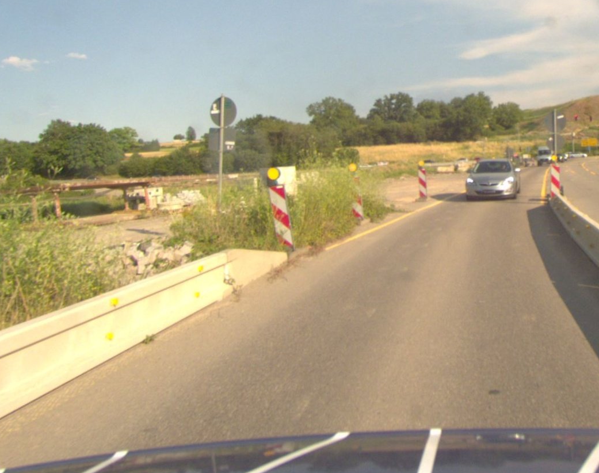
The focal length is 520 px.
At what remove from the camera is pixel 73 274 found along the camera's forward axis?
5052 mm

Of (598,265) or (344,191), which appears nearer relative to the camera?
(598,265)

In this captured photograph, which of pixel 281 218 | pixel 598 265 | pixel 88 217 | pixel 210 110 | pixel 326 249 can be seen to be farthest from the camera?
pixel 88 217

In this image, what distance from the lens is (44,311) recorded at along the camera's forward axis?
508 centimetres

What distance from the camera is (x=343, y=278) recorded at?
25.4ft

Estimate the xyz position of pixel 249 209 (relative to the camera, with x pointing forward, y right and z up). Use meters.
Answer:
(10.25, -0.82, 0.51)

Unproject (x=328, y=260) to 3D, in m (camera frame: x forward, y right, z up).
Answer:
(9.11, 0.56, -0.41)

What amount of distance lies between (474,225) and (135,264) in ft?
26.8

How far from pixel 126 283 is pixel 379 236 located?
641 cm

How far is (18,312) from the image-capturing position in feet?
16.7

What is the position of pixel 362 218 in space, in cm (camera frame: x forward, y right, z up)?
(1276, 158, 42)

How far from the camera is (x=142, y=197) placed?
68.6 ft

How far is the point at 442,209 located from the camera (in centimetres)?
1617

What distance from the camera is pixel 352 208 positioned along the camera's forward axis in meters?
12.6

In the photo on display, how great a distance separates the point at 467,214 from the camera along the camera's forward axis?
14.6m

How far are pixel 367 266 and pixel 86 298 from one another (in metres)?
4.36

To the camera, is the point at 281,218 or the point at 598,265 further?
the point at 281,218

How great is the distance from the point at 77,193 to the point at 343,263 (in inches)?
546

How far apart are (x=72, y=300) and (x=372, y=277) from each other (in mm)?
3674

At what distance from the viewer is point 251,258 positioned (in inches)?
305

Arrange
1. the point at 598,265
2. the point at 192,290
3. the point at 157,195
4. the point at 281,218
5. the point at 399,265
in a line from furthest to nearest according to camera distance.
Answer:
1. the point at 157,195
2. the point at 281,218
3. the point at 399,265
4. the point at 598,265
5. the point at 192,290

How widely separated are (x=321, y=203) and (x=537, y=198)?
36.8 feet

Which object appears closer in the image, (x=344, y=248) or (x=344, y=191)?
(x=344, y=248)
